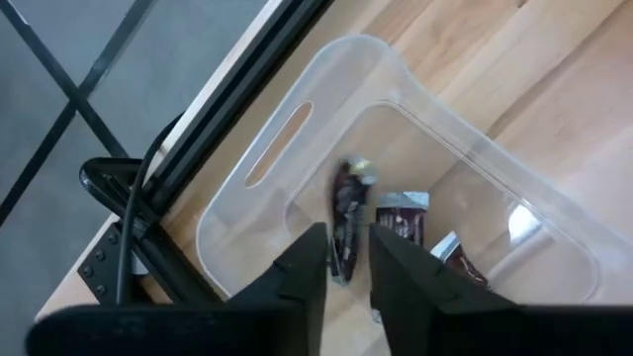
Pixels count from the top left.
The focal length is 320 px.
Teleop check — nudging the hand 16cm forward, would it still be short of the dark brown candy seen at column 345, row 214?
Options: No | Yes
No
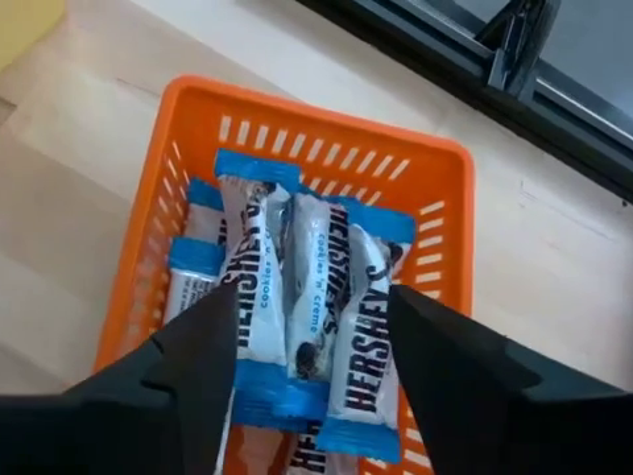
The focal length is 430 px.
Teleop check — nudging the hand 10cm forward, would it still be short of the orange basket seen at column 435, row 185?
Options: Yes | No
No
